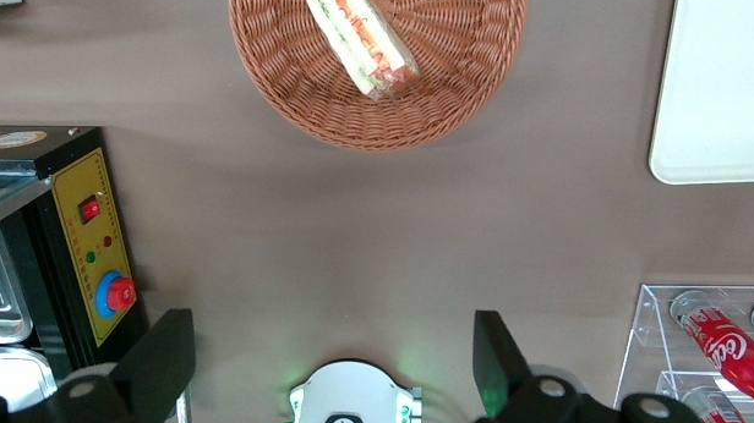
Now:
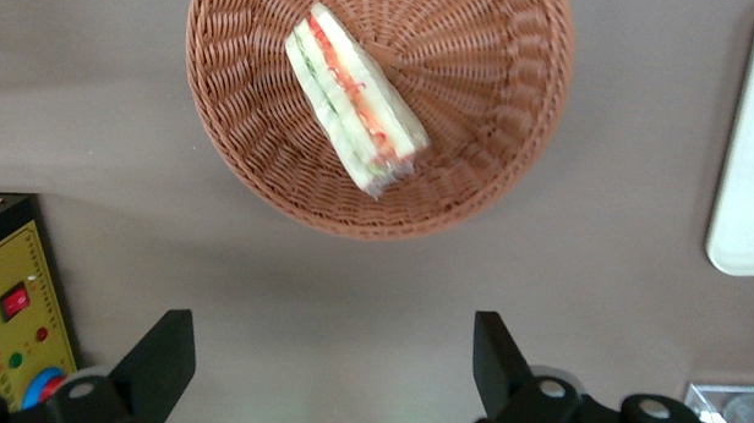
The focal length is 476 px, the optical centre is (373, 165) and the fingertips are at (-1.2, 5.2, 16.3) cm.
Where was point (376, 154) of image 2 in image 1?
[376, 68]
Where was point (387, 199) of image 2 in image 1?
[386, 121]
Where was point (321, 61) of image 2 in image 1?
[333, 4]
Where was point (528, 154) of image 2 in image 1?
[495, 78]
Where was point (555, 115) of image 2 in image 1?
[515, 45]
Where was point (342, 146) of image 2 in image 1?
[350, 64]
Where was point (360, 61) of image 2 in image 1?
[363, 2]
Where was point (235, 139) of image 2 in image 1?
[266, 71]
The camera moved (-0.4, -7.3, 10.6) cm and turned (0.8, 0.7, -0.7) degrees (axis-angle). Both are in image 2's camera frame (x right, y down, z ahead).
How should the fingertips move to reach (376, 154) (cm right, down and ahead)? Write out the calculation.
Same point in image 1: (376, 68)
Lens distortion: small
With the camera's turn undone = (376, 68) rotated by (-0.8, -0.7, 0.7) degrees = (371, 75)
Parallax in y = 75 - 154 = -79 px
Pixels from centre = 75 - 165 = -90 px
Depth = (focal length * move down - pixels from centre * move ahead) / parallax = (476 * (-7.3) - (-90) * 10.6) / (-79) = (-3474.8 - (-954)) / (-79) = -2520.8 / (-79) = 31.9 cm
Right of the camera = (x - centre x) * depth / focal length = (376 - 373) * 31.9 / 476 = 0.2 cm
Down from the camera = (y - centre y) * depth / focal length = (154 - 165) * 31.9 / 476 = -0.7 cm
From the fingertips = (right, down, depth) - fingertips = (0.2, -0.7, 31.9) - (-1.2, 5.2, 16.3) = (1.4, -5.9, 15.6) cm
Would the fingertips close on that exact spot? no
